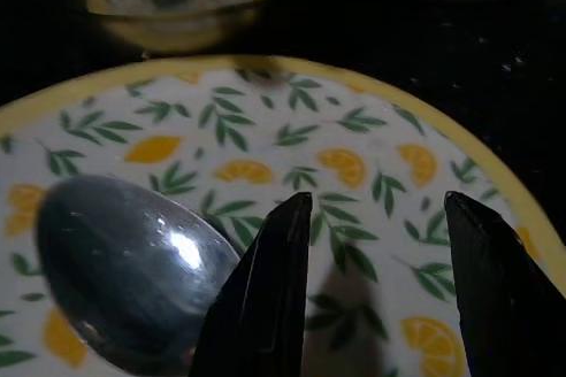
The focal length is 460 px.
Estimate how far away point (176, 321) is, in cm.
11.8
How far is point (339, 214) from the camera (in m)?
0.153
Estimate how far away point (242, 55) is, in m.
0.204
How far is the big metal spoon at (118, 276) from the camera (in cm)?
12.5
